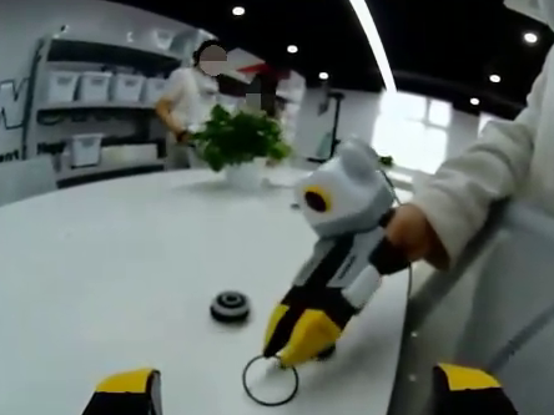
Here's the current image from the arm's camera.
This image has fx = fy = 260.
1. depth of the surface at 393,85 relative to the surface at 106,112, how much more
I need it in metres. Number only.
2.25
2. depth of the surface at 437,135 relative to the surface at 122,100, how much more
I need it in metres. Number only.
2.47
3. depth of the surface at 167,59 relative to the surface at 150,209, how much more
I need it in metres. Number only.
1.55
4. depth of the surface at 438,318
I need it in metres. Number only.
0.27
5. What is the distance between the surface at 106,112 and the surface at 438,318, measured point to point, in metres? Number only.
2.88
